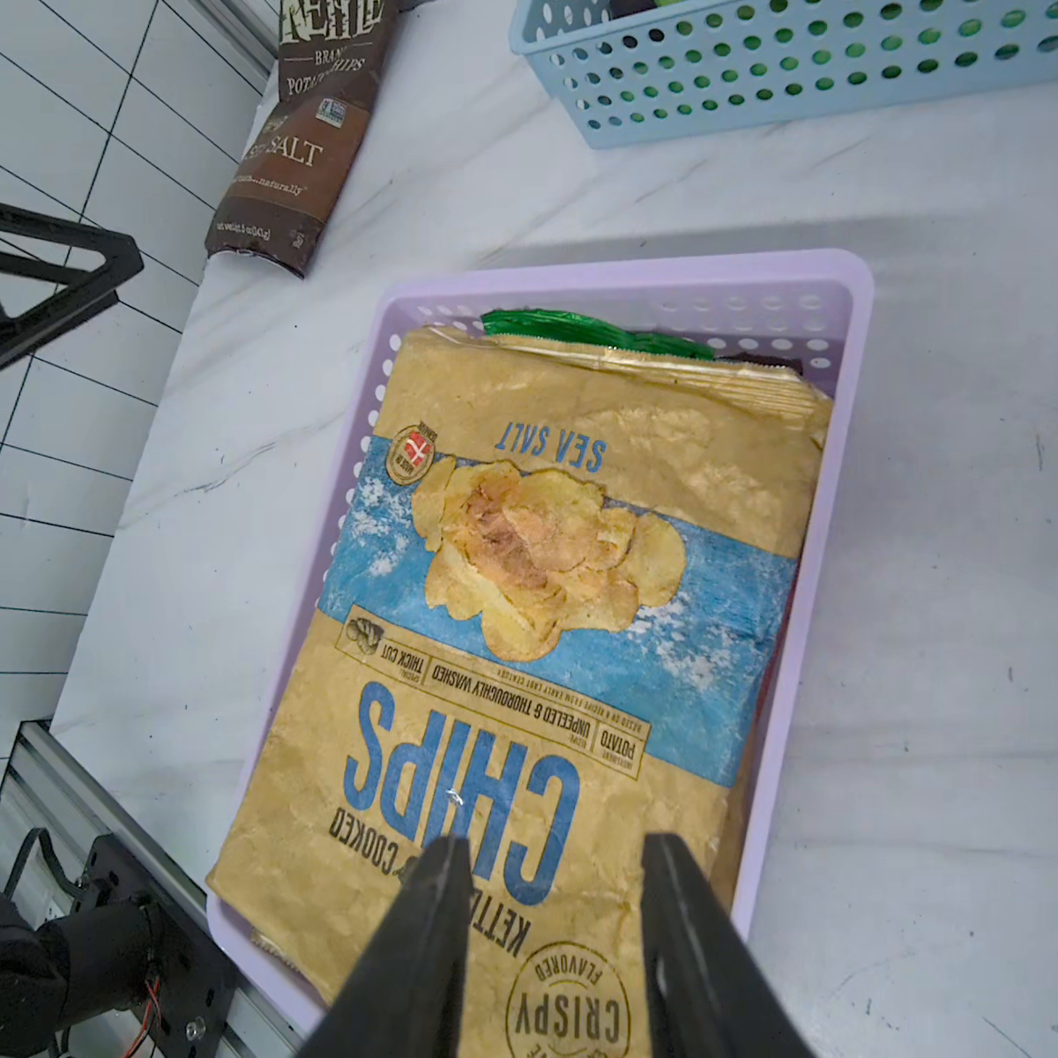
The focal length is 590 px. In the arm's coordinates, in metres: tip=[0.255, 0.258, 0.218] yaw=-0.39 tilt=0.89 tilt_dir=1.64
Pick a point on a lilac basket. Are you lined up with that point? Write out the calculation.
Lilac basket: pixel (773, 302)
Going straight down, the gripper lands at: (744, 793)
Gap right in the picture ≈ 0.030 m
Gap up in the picture ≈ 0.178 m
Picture right, in the arm's axes = (cos(yaw), sin(yaw)) = (cos(-0.39), sin(-0.39)) = (0.925, -0.380)
Picture up, in the arm's axes = (-sin(yaw), cos(yaw)) = (0.380, 0.925)
Move = gap right * picture right + gap up * picture up = 0.030 * (0.925, -0.380) + 0.178 * (0.380, 0.925) = (0.095, 0.153) m
Goal = tip + move = (0.255, 0.258) + (0.095, 0.153) = (0.350, 0.411) m
Length of the move = sqrt(0.095^2 + 0.153^2) = 0.180 m
Lined up (within 0.02 m)? 0.180 >= 0.02, so no
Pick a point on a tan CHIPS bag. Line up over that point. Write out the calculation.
Tan CHIPS bag: pixel (538, 648)
Going straight down, the gripper lands at: (744, 793)
Gap right in the picture ≈ -0.076 m
Gap up in the picture ≈ 0.050 m
Picture right, in the arm's axes = (cos(yaw), sin(yaw)) = (cos(-0.39), sin(-0.39)) = (0.925, -0.380)
Picture up, in the arm's axes = (-sin(yaw), cos(yaw)) = (0.380, 0.925)
Move = gap right * picture right + gap up * picture up = -0.076 * (0.925, -0.380) + 0.050 * (0.380, 0.925) = (-0.051, 0.075) m
Goal = tip + move = (0.255, 0.258) + (-0.051, 0.075) = (0.204, 0.333) m
Length of the move = sqrt((-0.051)^2 + 0.075^2) = 0.091 m
Lined up to begin with (within 0.02 m)? 0.091 >= 0.02, so no
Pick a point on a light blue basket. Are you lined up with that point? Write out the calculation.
Light blue basket: pixel (691, 68)
Going straight down, the gripper lands at: (744, 793)
Gap right in the picture ≈ 0.001 m
Gap up in the picture ≈ 0.336 m
Picture right, in the arm's axes = (cos(yaw), sin(yaw)) = (cos(-0.39), sin(-0.39)) = (0.925, -0.380)
Picture up, in the arm's axes = (-sin(yaw), cos(yaw)) = (0.380, 0.925)
Move = gap right * picture right + gap up * picture up = 0.001 * (0.925, -0.380) + 0.336 * (0.380, 0.925) = (0.129, 0.310) m
Goal = tip + move = (0.255, 0.258) + (0.129, 0.310) = (0.384, 0.568) m
Length of the move = sqrt(0.129^2 + 0.310^2) = 0.336 m
Lined up (within 0.02 m)? 0.336 >= 0.02, so no
